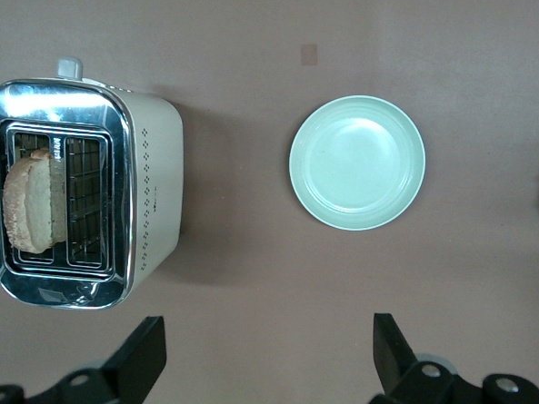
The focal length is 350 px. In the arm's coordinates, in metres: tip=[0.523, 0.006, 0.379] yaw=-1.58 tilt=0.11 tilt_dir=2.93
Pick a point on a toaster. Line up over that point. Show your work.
Toaster: pixel (114, 140)
Where the gripper would land: (291, 185)
Error right in the picture ≈ -0.175 m
Error up in the picture ≈ 0.076 m
Picture right, in the arm's axes = (cos(yaw), sin(yaw)) = (cos(-1.58), sin(-1.58)) = (-0.009, -1.000)
Picture up, in the arm's axes = (-sin(yaw), cos(yaw)) = (1.000, -0.009)
Move = error right × picture right + error up × picture up = -0.175 × (-0.009, -1.000) + 0.076 × (1.000, -0.009) = (0.078, 0.174) m
New position = tip + move = (0.523, 0.006) + (0.078, 0.174) = (0.601, 0.180) m
Length of the move = √(0.078² + 0.174²) = 0.191 m
Already lined up (within 0.02 m)? 0.191 ≥ 0.02, so no
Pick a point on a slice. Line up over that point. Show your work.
Slice: pixel (34, 221)
Where the gripper would land: (291, 185)
Error right in the picture ≈ -0.245 m
Error up in the picture ≈ 0.001 m
Picture right, in the arm's axes = (cos(yaw), sin(yaw)) = (cos(-1.58), sin(-1.58)) = (-0.009, -1.000)
Picture up, in the arm's axes = (-sin(yaw), cos(yaw)) = (1.000, -0.009)
Move = error right × picture right + error up × picture up = -0.245 × (-0.009, -1.000) + 0.001 × (1.000, -0.009) = (0.003, 0.245) m
New position = tip + move = (0.523, 0.006) + (0.003, 0.245) = (0.526, 0.251) m
Length of the move = √(0.003² + 0.245²) = 0.245 m
Already lined up (within 0.02 m)? 0.245 ≥ 0.02, so no
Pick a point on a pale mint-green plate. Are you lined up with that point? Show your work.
Pale mint-green plate: pixel (358, 159)
Where the gripper would land: (291, 185)
Error right in the picture ≈ 0.100 m
Error up in the picture ≈ 0.035 m
Picture right, in the arm's axes = (cos(yaw), sin(yaw)) = (cos(-1.58), sin(-1.58)) = (-0.009, -1.000)
Picture up, in the arm's axes = (-sin(yaw), cos(yaw)) = (1.000, -0.009)
Move = error right × picture right + error up × picture up = 0.100 × (-0.009, -1.000) + 0.035 × (1.000, -0.009) = (0.034, -0.100) m
New position = tip + move = (0.523, 0.006) + (0.034, -0.100) = (0.557, -0.094) m
Length of the move = √(0.034² + (-0.100)²) = 0.106 m
Lined up (within 0.02 m)? 0.106 ≥ 0.02, so no
